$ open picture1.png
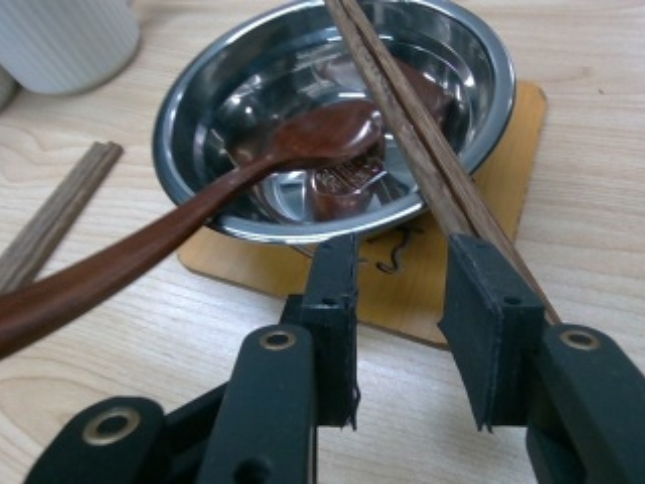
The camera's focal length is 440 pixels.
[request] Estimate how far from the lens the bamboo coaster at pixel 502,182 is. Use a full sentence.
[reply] The bamboo coaster at pixel 502,182 lies at roughly 0.179 metres from the camera.
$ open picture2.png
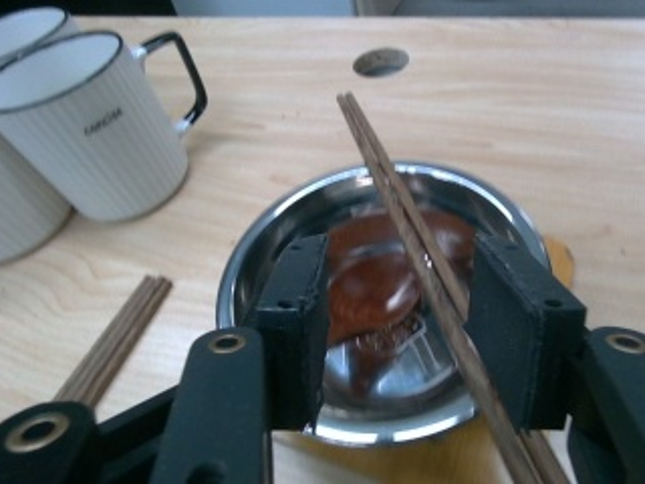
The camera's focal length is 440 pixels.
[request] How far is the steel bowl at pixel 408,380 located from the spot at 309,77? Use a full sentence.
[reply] The steel bowl at pixel 408,380 and the spot at 309,77 are 0.290 metres apart.
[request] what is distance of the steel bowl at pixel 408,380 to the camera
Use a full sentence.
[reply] The estimated depth of the steel bowl at pixel 408,380 from the camera is 0.195 metres.
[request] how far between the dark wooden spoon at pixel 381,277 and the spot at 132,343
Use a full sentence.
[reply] The actual distance between the dark wooden spoon at pixel 381,277 and the spot at 132,343 is close to 0.141 metres.
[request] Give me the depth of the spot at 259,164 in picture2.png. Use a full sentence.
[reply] The depth at the spot at 259,164 in picture2.png is 0.326 metres.
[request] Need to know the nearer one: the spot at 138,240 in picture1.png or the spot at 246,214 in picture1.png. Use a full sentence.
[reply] Between the spot at 138,240 in picture1.png and the spot at 246,214 in picture1.png, the one that comes first in depth is the spot at 138,240 in picture1.png.
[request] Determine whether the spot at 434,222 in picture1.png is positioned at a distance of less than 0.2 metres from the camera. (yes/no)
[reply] yes
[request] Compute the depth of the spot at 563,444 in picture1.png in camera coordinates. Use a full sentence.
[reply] The depth of the spot at 563,444 in picture1.png is 0.062 metres.
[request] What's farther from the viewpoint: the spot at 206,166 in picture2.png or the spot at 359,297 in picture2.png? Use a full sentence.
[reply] Comparing the spot at 359,297 in picture2.png and the spot at 206,166 in picture2.png, the more distant object is the spot at 206,166 in picture2.png.
